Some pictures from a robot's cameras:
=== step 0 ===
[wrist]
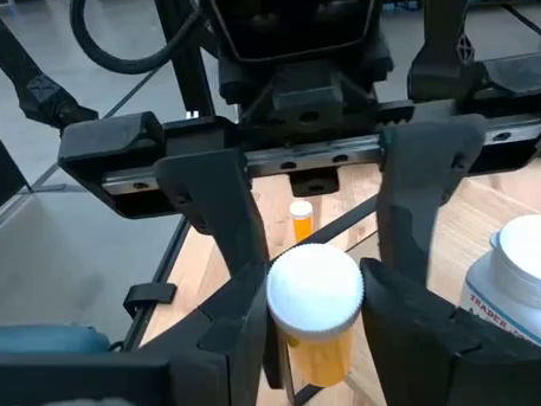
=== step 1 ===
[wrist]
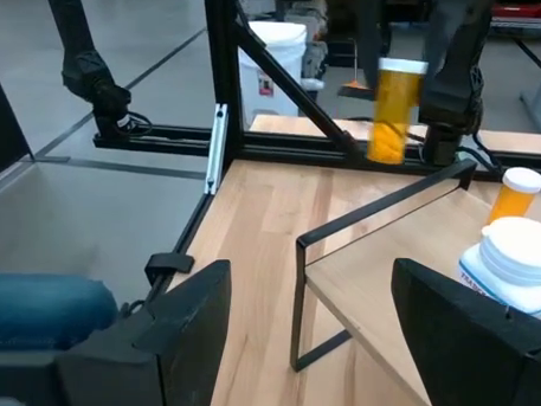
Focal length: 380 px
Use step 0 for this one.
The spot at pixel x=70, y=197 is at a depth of 219.7 centimeters.
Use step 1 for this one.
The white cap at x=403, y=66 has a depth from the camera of 22.0 centimeters.
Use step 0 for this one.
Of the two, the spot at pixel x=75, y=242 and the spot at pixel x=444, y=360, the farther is the spot at pixel x=75, y=242.
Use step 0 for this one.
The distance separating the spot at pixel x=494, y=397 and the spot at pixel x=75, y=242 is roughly 209.0 centimeters.
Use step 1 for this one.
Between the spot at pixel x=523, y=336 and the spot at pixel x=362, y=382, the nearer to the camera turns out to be the spot at pixel x=523, y=336.
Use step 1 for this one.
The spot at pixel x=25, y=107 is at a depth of 288.1 centimeters.
